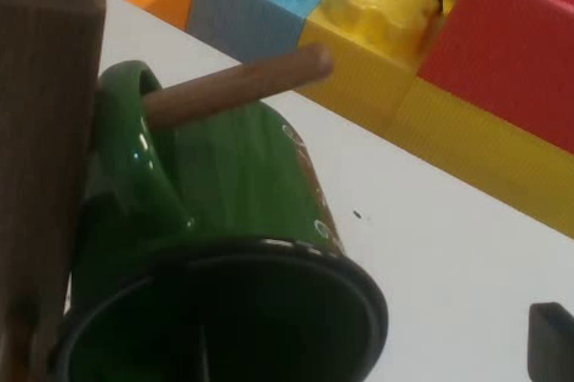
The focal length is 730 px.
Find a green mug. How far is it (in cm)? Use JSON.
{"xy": [206, 229], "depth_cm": 17.7}
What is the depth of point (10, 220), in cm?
19.2
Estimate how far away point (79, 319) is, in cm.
18.1
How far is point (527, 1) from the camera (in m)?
0.789
